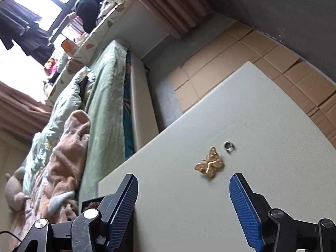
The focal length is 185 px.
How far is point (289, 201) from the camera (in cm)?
15.8
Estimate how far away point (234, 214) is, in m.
0.19
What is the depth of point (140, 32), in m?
1.47
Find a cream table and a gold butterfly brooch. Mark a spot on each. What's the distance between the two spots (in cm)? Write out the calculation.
Cream table: pixel (283, 134), depth ≈ 19.5 cm
Gold butterfly brooch: pixel (209, 165), depth ≈ 24.2 cm
Offset in the image plane ≈ 9.4 cm
Depth offset = 24.2 - 19.5 = 4.7 cm
Total distance = √(offset in the image plane² + depth offset²) = √(9.4² + 4.7²) = 10.5 cm
